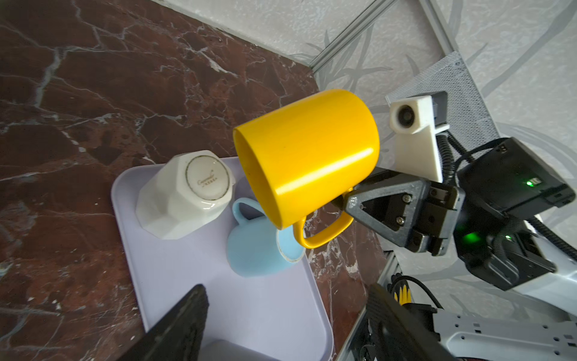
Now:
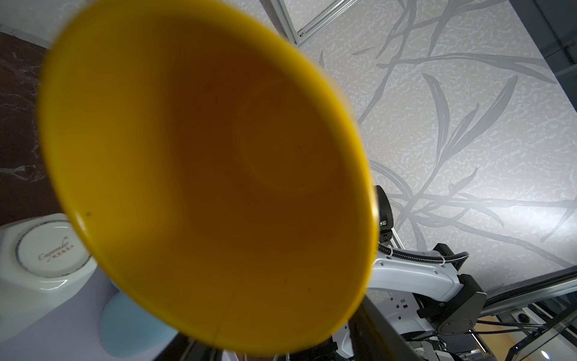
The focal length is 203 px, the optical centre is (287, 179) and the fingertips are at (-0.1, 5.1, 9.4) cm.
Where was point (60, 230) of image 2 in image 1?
[209, 163]
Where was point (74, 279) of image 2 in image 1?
[218, 204]
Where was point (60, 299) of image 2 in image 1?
[210, 218]
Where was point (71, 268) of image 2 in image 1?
[216, 195]
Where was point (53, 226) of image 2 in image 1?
[205, 159]
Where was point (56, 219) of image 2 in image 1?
[206, 154]
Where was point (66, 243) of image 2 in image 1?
[212, 175]
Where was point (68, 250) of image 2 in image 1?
[214, 181]
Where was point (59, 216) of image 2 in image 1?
[208, 152]
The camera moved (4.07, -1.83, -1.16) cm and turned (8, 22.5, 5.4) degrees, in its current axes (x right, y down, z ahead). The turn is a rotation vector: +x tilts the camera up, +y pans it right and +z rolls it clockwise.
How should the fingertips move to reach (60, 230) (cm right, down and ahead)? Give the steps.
In image 1: (209, 163)
Lens distortion: small
Without the rotation = (209, 163) rotated by (-8, -22.5, -5.4) degrees = (94, 205)
Parallax in x = 94 − 60 = 34 px
Pixels from centre = 94 − 287 = -193 px
Depth = (focal length × move right − pixels from centre × move ahead) / parallax = (203 × 4.07 − (-193) × (-1.16)) / 34 = (826.21 − 223.88) / 34 = 602.33 / 34 = 17.7 cm
Right of the camera ≈ -19.9 cm
Down from the camera ≈ 4.2 cm
From the fingertips = (right, down, depth) − fingertips = (-19.9, 4.2, 17.7) − (-0.1, 5.1, 9.4) = (-19.8, -0.9, 8.3) cm
Would closing now pinch that exact spot? no
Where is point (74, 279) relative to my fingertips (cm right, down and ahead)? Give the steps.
In image 1: (218, 204)
Lens distortion: small
Without the rotation = (218, 204) rotated by (-8, -22.5, -5.4) degrees = (109, 257)
Parallax in x = 109 − 74 = 35 px
Pixels from centre = 109 − 287 = -178 px
Depth = (focal length × move right − pixels from centre × move ahead) / parallax = (203 × 4.07 − (-178) × (-1.16)) / 35 = (826.21 − 206.48) / 35 = 619.73 / 35 = 17.7 cm
Right of the camera ≈ -18.7 cm
Down from the camera ≈ 8.1 cm
From the fingertips = (right, down, depth) − fingertips = (-18.7, 8.1, 17.7) − (-0.1, 5.1, 9.4) = (-18.6, 3.0, 8.3) cm
Would closing now pinch that exact spot? no
